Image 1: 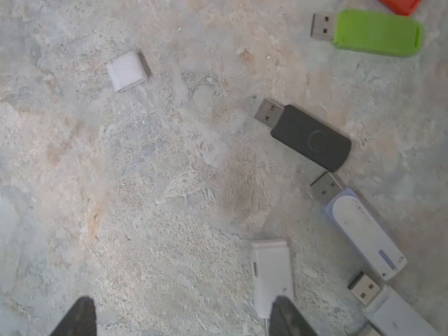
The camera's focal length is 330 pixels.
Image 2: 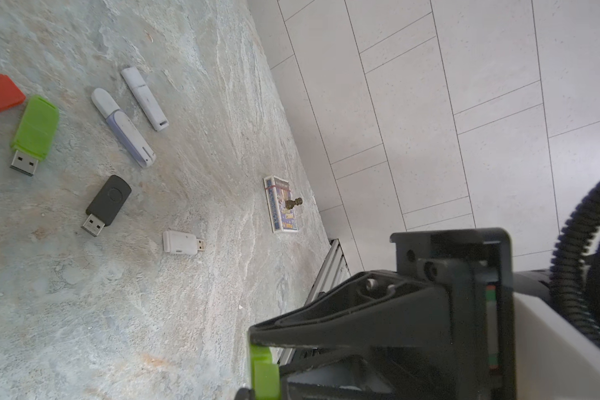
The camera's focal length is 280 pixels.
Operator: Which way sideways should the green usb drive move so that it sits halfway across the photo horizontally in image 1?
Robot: Left
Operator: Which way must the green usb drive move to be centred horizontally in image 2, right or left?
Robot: Right
